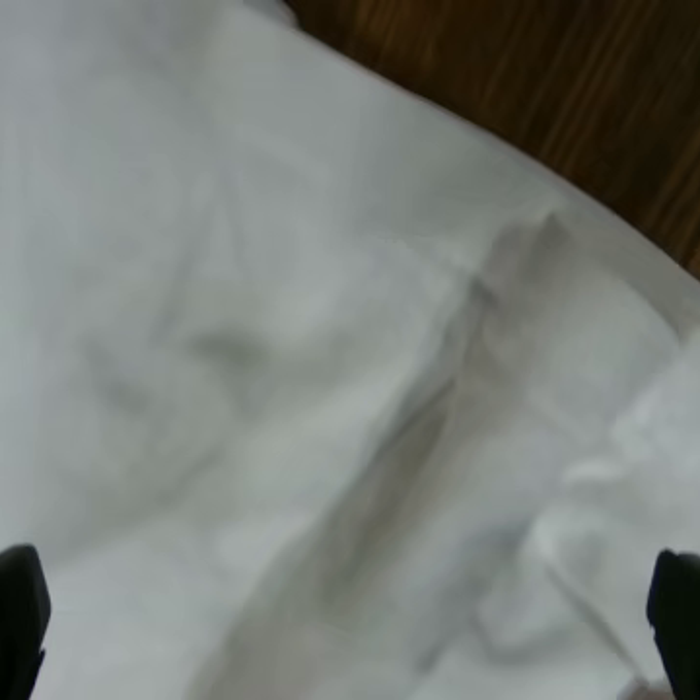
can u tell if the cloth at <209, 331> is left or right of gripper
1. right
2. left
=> 2.
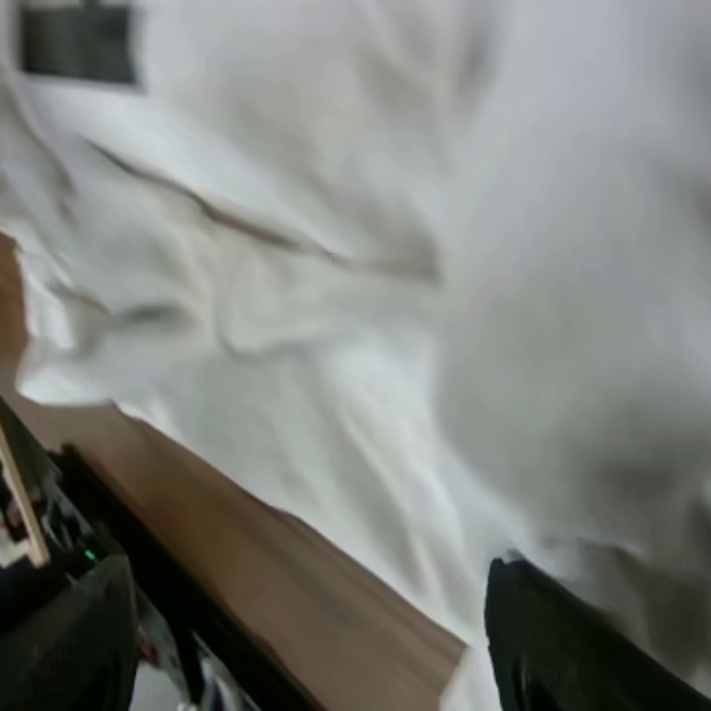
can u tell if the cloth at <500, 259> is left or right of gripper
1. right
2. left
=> 1.
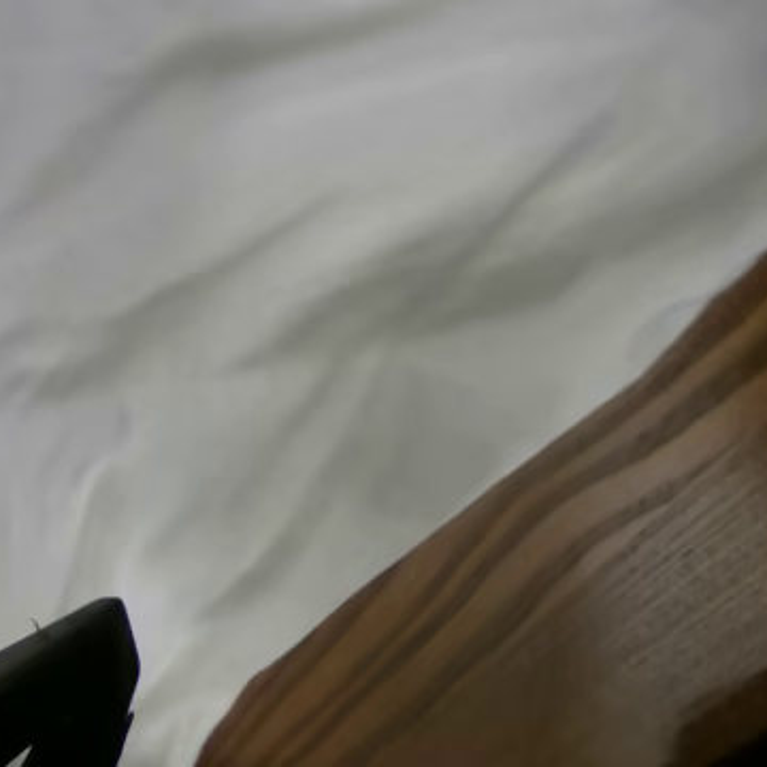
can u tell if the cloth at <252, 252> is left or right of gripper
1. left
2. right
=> 1.
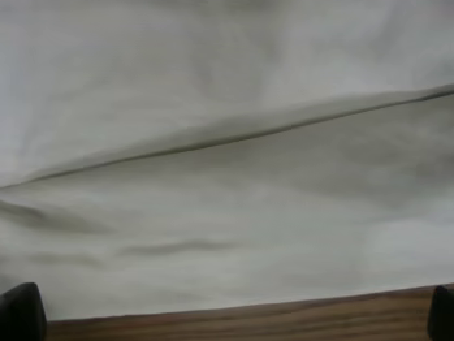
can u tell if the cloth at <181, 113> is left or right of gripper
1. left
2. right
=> 1.
